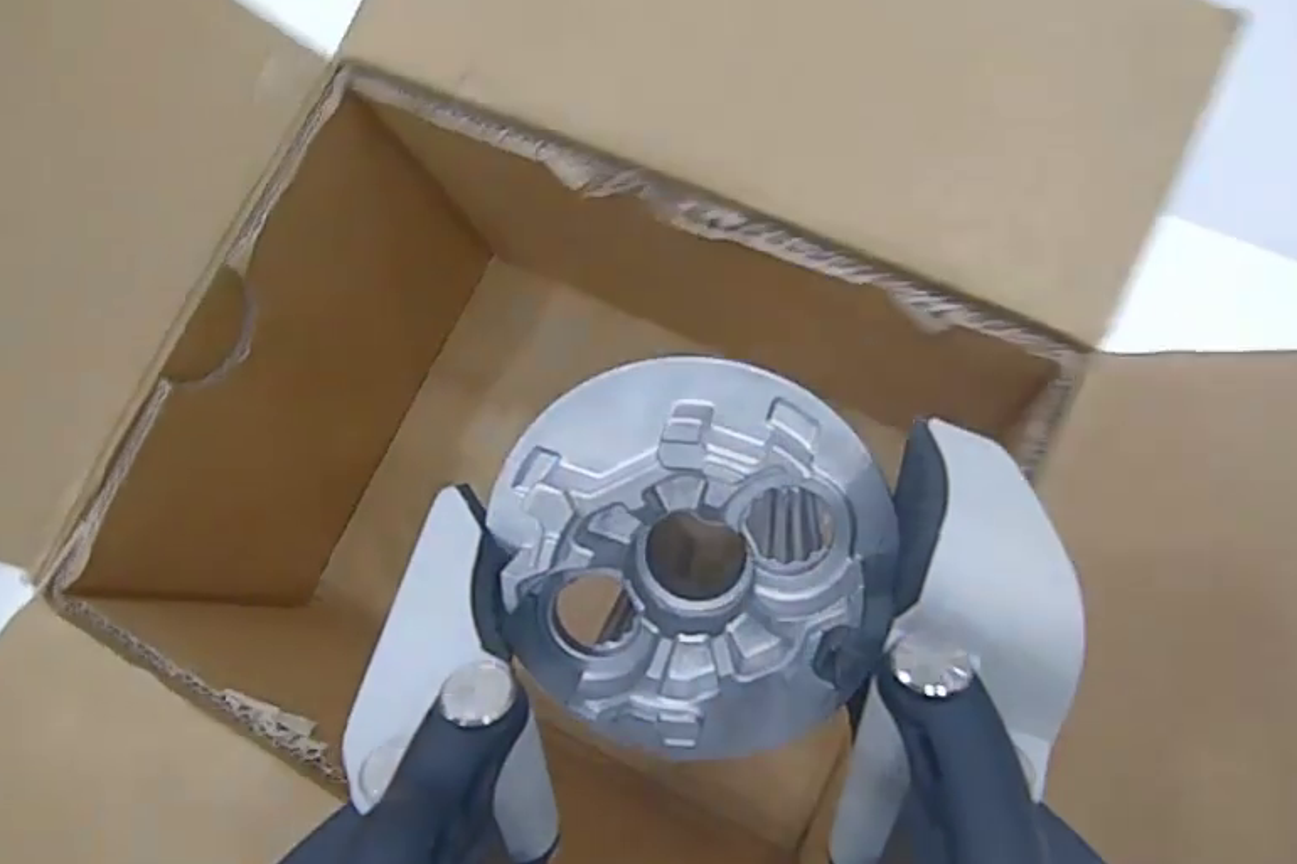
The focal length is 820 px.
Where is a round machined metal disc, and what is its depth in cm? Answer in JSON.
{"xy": [694, 529], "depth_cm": 11.2}
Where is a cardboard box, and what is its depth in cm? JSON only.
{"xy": [140, 302], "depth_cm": 29.4}
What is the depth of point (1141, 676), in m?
0.201
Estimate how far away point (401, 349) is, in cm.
42.1
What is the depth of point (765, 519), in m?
0.110
